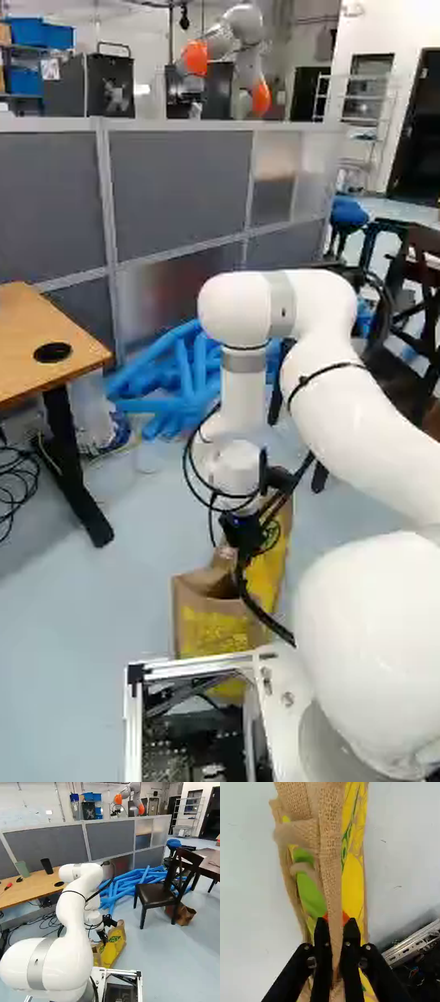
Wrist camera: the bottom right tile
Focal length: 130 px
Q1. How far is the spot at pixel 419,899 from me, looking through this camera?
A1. From the viewpoint of this photo, the spot at pixel 419,899 is 0.460m away.

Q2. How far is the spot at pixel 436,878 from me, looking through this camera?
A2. From the viewpoint of this photo, the spot at pixel 436,878 is 0.438m away.

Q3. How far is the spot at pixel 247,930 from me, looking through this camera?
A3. From the viewpoint of this photo, the spot at pixel 247,930 is 0.462m away.

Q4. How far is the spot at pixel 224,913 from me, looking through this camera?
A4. From the viewpoint of this photo, the spot at pixel 224,913 is 0.438m away.

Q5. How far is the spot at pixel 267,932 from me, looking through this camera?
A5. From the viewpoint of this photo, the spot at pixel 267,932 is 0.470m away.

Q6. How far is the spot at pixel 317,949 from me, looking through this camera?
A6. From the viewpoint of this photo, the spot at pixel 317,949 is 0.127m away.

